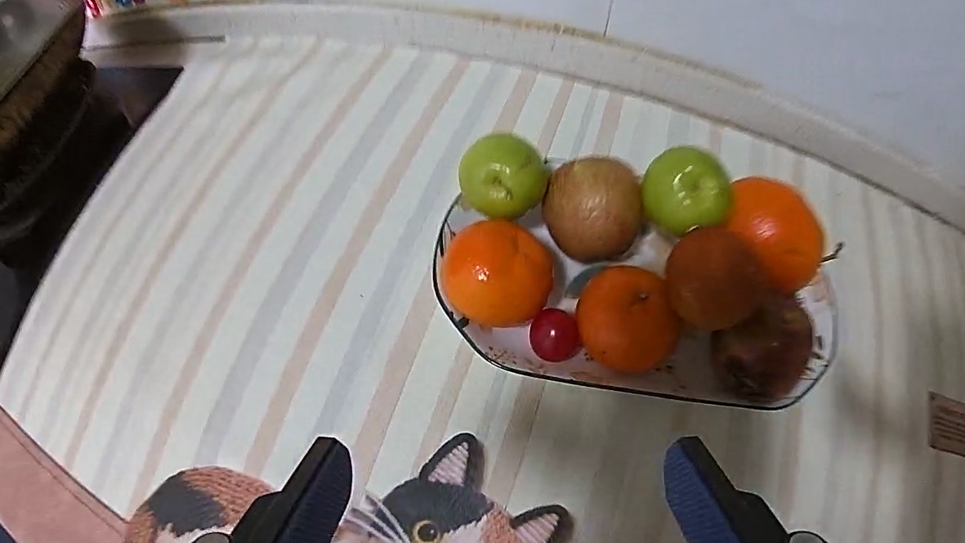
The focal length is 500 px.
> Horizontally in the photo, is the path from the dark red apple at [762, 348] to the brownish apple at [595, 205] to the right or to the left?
left
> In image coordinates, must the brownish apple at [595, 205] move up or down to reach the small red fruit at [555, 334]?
down
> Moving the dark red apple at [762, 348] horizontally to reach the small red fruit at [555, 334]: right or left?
left
